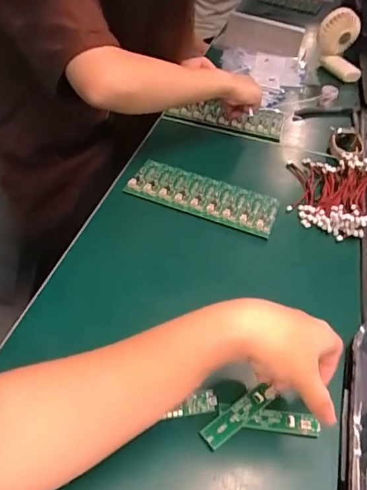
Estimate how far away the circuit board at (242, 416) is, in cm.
35.7
